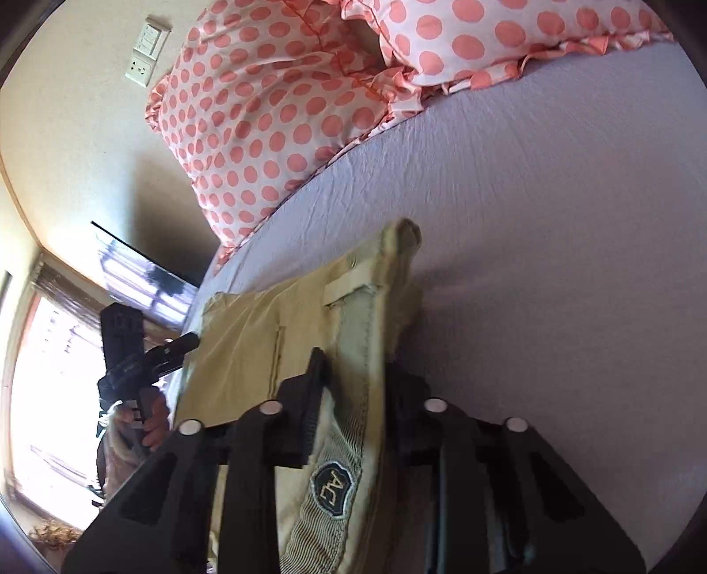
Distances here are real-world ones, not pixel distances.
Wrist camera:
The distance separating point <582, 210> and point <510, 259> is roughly 1.7 inches.
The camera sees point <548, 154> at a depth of 4.2 inches.
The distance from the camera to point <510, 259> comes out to 4.1 inches.
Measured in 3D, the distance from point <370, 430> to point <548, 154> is 6.3 inches.
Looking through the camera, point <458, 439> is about 2.4 inches away.
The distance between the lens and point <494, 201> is 4.9 inches.
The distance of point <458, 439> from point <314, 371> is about 2.3 inches.
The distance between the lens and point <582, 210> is 3.3 inches.
